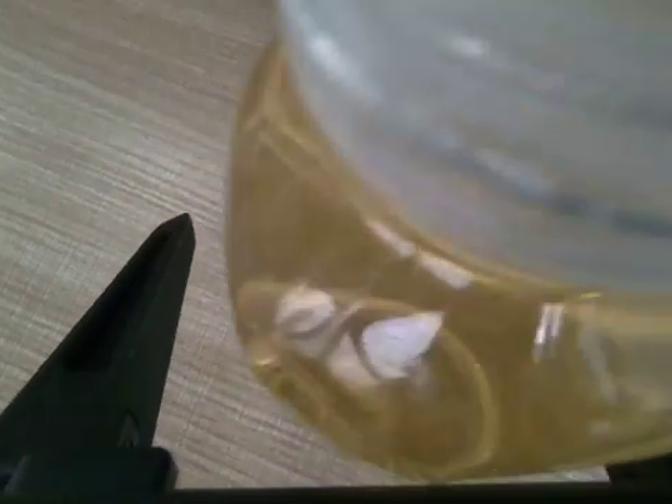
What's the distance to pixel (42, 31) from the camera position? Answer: It's roughly 21.8 cm from the lens.
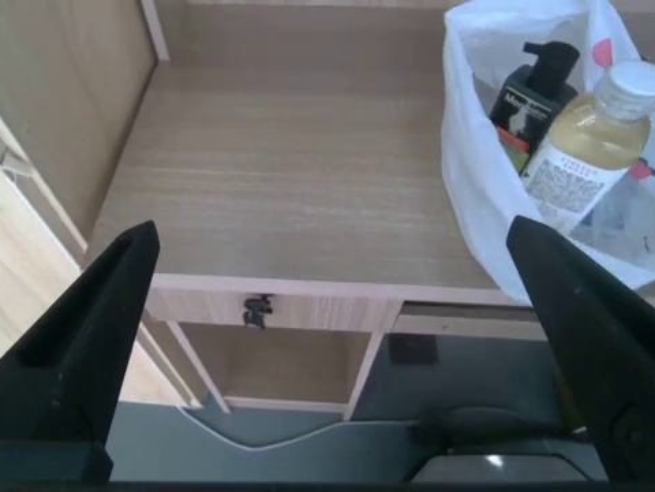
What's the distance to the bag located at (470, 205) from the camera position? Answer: It's roughly 41.6 cm from the lens.
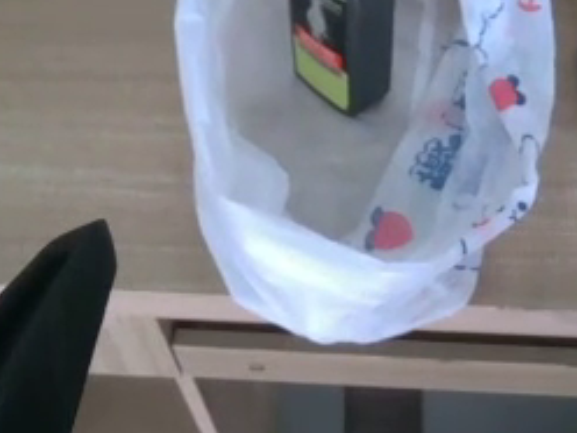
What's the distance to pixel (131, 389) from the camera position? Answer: It's roughly 104.0 cm from the lens.
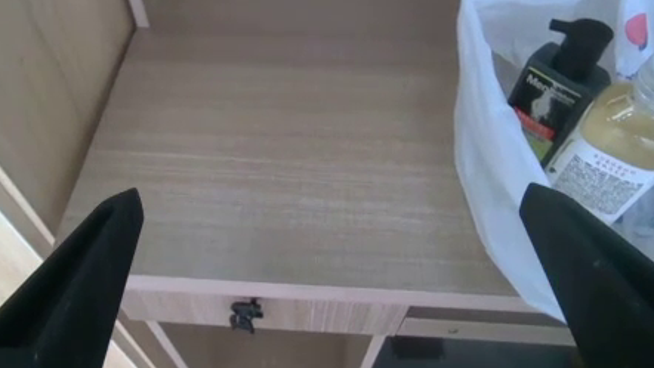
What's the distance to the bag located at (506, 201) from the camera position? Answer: It's roughly 37.6 cm from the lens.
